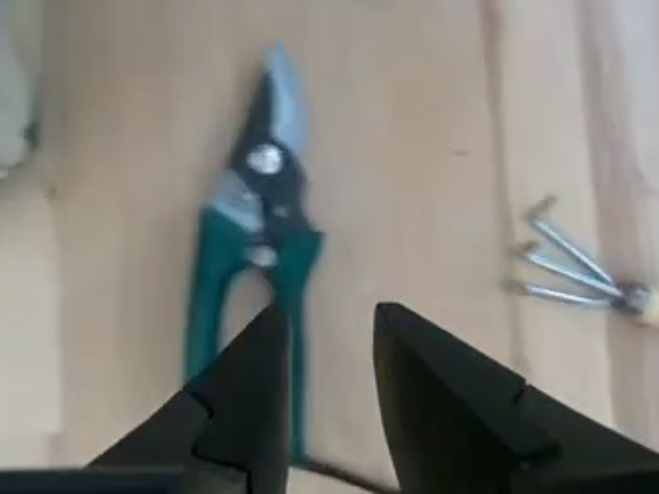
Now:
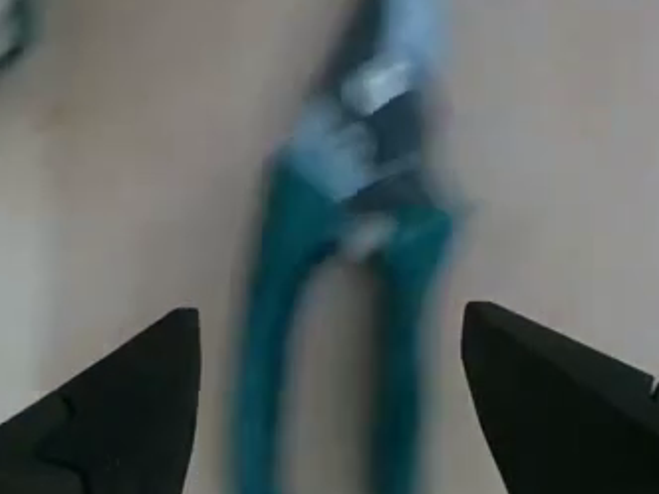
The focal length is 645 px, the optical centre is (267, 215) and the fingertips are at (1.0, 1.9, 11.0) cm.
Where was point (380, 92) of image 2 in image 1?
[273, 162]
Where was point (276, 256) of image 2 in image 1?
[208, 270]
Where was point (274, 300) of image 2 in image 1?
[210, 299]
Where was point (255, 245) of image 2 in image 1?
[195, 264]
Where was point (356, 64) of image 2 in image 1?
[255, 147]
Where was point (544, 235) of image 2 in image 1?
[377, 244]
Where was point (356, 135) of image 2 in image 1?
[256, 193]
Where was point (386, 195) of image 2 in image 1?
[276, 229]
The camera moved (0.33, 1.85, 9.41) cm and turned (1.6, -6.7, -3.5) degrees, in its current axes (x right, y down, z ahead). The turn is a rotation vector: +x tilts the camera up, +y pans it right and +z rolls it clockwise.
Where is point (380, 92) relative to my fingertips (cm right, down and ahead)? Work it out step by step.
Match in image 1: (273, 162)
Lens distortion: small
Without the rotation = (273, 162) rotated by (-1.6, 6.7, 3.5) degrees = (351, 183)
Disparity in y = 183 − 92 = 91 px
Pixels from centre = 183 − 215 = -32 px
Depth = (focal length × move down − pixels from centre × move ahead) / disparity = (645 × 1.85 − (-32) × 9.41) / 91 = (1193.25 − (-301.12)) / 91 = 1494.37 / 91 = 16.4 cm
Right of the camera = (x − centre x) × depth / focal length = (380 − 267) × 16.4 / 645 = 2.9 cm
Down from the camera = (y − centre y) × depth / focal length = (92 − 215) × 16.4 / 645 = -3.1 cm
Offset = (right, down, depth) − fingertips = (2.9, -3.1, 16.4) − (1.0, 1.9, 11.0) = (1.9, -5.0, 5.4) cm
Would the fingertips close on that exact spot? no
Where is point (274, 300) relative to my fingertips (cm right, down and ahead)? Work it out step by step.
Match in image 1: (210, 299)
Lens distortion: small
Without the rotation = (210, 299) rotated by (-1.6, 6.7, 3.5) degrees = (280, 316)
Disparity in y = 316 − 300 = 16 px
Pixels from centre = 316 − 215 = 101 px
Depth = (focal length × move down − pixels from centre × move ahead) / disparity = (645 × 1.85 − 101 × 9.41) / 16 = (1193.25 − 950.41) / 16 = 242.84 / 16 = 15.2 cm
Right of the camera = (x − centre x) × depth / focal length = (274 − 267) × 15.2 / 645 = 0.2 cm
Down from the camera = (y − centre y) × depth / focal length = (300 − 215) × 15.2 / 645 = 2.0 cm
Offset = (right, down, depth) − fingertips = (0.2, 2.0, 15.2) − (1.0, 1.9, 11.0) = (-0.8, 0.1, 4.2) cm
Would the fingertips close on that exact spot? no
